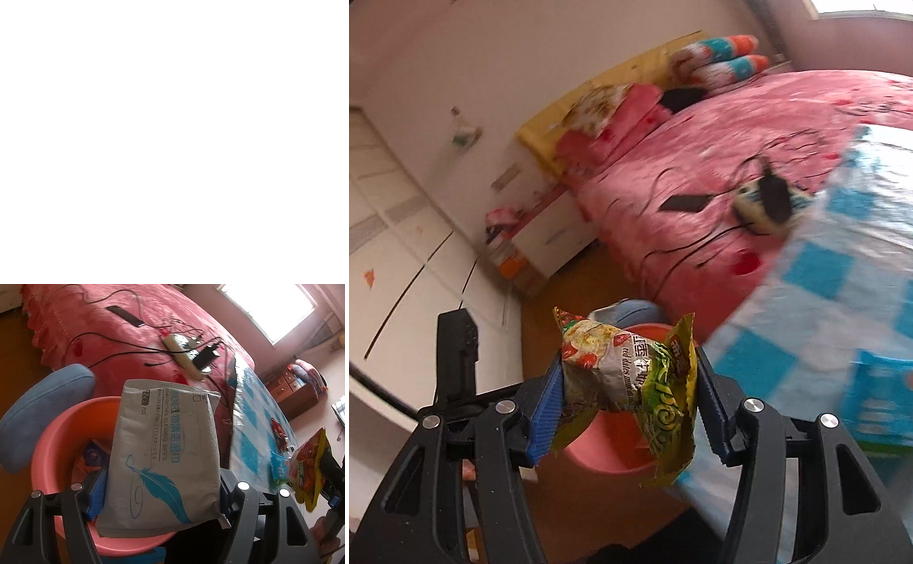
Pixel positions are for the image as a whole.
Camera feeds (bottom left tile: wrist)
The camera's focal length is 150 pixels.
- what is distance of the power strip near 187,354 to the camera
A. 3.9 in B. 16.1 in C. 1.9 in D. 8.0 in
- B
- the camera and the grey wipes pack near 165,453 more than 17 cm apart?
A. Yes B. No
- B
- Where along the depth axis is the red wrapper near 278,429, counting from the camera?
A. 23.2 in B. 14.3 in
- B
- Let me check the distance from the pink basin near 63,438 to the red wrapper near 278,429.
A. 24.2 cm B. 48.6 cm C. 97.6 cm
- B
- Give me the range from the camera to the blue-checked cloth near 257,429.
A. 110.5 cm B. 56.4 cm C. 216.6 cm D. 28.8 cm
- D
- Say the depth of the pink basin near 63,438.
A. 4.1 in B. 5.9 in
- B
